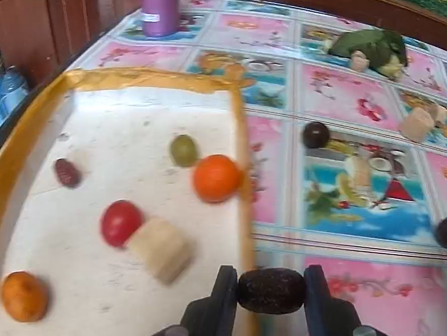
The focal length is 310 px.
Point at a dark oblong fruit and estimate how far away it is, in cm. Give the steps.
Position in the image: (270, 292)
Edge pixels: (271, 267), (271, 315)
Size in the image = 315 - 267 = 48 px
Actual size ≈ 1.9 cm
Depth = focal length × actual size / size in the image = 310 × 1.9 / 48 = 12.3 cm
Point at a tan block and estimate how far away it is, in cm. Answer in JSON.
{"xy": [162, 250], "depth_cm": 16.4}
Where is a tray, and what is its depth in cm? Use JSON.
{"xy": [243, 160], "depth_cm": 22.3}
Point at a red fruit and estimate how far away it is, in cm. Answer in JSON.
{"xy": [121, 223], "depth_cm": 18.0}
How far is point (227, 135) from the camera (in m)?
0.280
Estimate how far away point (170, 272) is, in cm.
17.2
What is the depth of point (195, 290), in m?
0.185
